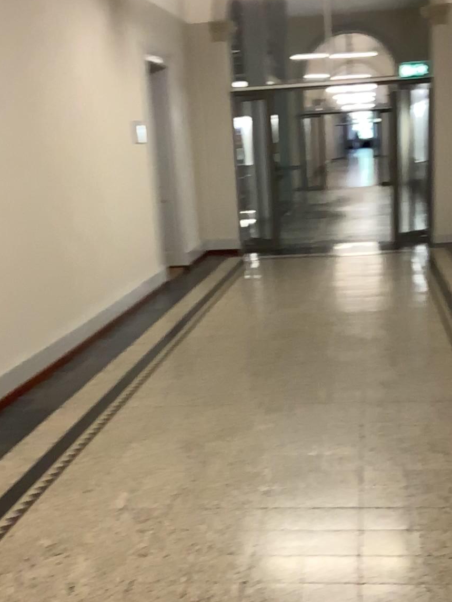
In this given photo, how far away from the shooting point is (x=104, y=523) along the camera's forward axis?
3455mm

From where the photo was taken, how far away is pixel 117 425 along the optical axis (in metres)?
4.68

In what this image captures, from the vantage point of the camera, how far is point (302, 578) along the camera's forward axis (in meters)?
2.88

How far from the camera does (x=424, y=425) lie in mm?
4318

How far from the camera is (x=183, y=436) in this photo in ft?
14.6

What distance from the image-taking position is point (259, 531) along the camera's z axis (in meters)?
3.28

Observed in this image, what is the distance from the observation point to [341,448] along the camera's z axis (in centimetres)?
409
